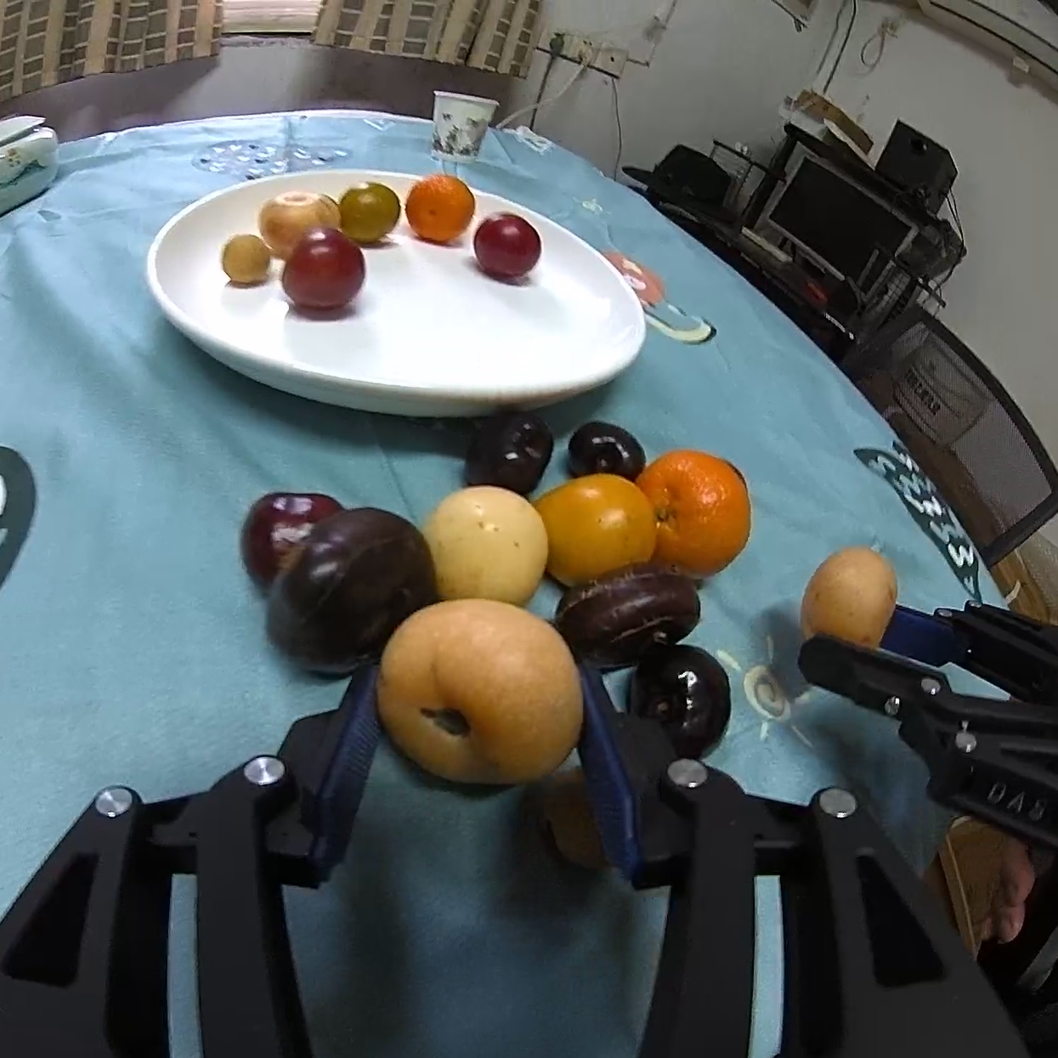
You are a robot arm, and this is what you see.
width of the pale tan fruit at 481,692 in scene: 1.7 inches
the paper cup distance from viewpoint: 16.9 inches
the pale yellow fruit at 854,588 z distance from camera: 5.3 inches
